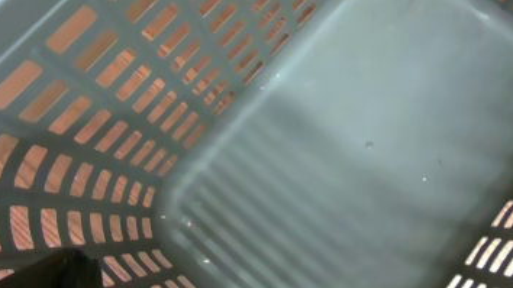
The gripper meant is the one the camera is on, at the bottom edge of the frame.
What distance along the pointing axis separates the jaws from the grey basket at (70, 65), in cm?
=> 12.5 cm
Is the gripper more to the left than the grey basket at (70, 65) is?
=> no
